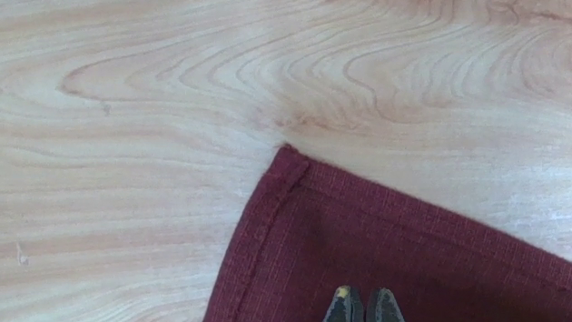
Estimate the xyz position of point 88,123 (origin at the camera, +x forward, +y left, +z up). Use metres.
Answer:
(0.194, 0.060, 0.011)

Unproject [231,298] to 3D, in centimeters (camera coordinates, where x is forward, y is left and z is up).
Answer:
(19.7, 1.8, -4.6)

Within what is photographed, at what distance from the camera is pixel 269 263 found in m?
0.194

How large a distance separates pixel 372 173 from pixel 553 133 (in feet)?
0.194

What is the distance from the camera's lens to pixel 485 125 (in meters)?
0.182

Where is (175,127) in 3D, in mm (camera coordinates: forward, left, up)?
(192, 33, 10)

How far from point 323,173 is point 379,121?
24 mm

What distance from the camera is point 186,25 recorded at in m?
0.187

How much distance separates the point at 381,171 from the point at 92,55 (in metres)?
0.094

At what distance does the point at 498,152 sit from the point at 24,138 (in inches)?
5.86

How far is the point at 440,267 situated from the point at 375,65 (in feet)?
0.226

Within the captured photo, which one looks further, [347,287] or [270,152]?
[270,152]

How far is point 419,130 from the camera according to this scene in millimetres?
184

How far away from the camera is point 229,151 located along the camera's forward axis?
19.1cm

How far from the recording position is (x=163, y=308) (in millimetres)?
201

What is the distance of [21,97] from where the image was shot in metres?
0.195

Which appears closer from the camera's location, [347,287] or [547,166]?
[347,287]

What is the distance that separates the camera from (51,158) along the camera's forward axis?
197 mm

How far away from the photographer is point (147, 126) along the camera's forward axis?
0.193 meters

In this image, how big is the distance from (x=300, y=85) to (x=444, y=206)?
0.059m

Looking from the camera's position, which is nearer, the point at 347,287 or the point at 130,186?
the point at 347,287
